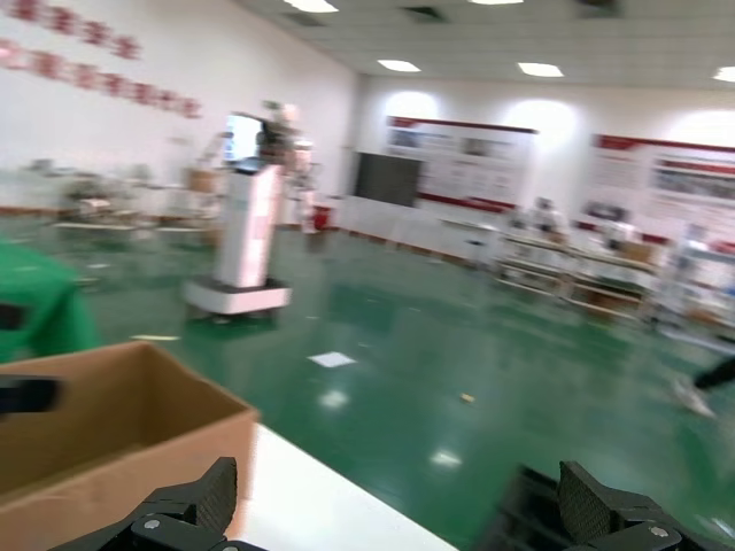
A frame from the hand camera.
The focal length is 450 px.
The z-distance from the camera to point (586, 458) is 90.5 in.
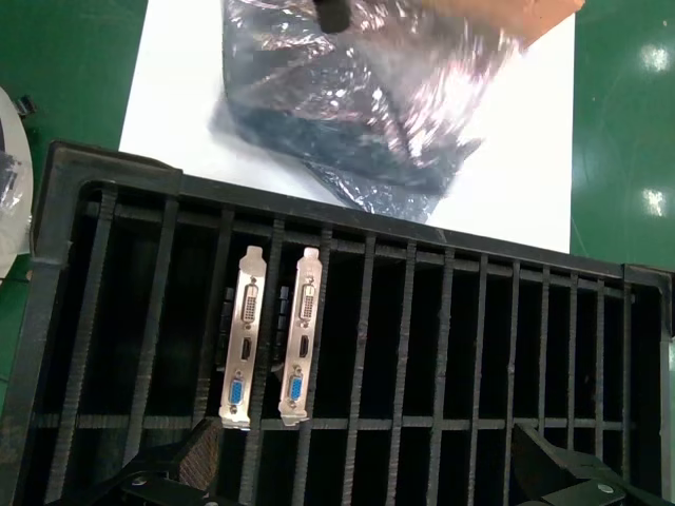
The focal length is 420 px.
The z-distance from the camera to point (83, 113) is 39.4 in.
